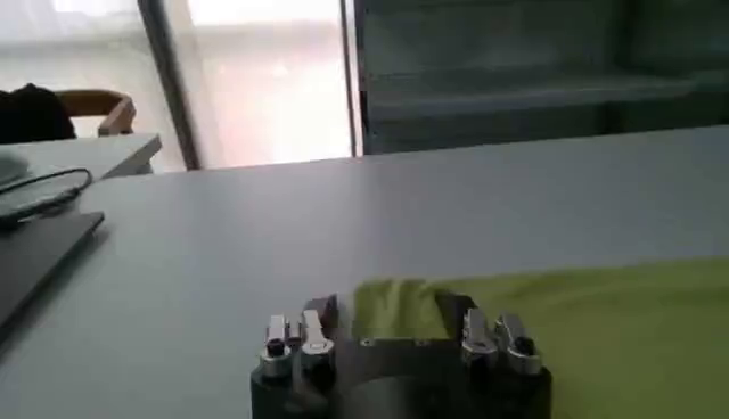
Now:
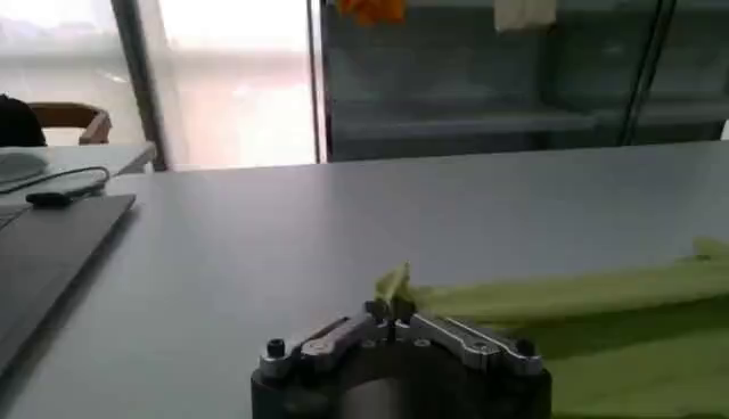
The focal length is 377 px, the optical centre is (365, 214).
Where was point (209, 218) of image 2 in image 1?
[195, 246]
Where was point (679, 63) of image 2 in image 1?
out of view
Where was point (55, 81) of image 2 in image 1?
[82, 68]
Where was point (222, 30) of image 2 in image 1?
[247, 1]
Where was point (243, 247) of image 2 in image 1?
[232, 304]
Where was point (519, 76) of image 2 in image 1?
[588, 37]
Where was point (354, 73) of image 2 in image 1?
[393, 42]
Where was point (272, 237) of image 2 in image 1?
[278, 283]
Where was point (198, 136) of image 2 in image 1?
[227, 119]
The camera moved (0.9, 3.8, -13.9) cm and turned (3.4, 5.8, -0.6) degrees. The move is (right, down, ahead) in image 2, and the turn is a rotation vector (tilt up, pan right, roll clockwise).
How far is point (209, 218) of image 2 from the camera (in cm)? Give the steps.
In image 1: (195, 246)
Lens distortion: small
Without the rotation = (195, 246) rotated by (-3.4, -5.8, 0.6) degrees = (145, 269)
Disparity in x = 145 - 209 = -64 px
Pixels from centre = 145 - 365 = -220 px
Depth = (focal length * move right - pixels from centre * move ahead) / disparity = (377 * 0.9 - (-220) * (-13.9)) / (-64) = (339.3 - 3058) / (-64) = -2718.7 / (-64) = 42.5 cm
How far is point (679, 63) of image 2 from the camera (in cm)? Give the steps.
In image 1: out of view, so can't triangulate
Estimated depth ≈ 159.6 cm
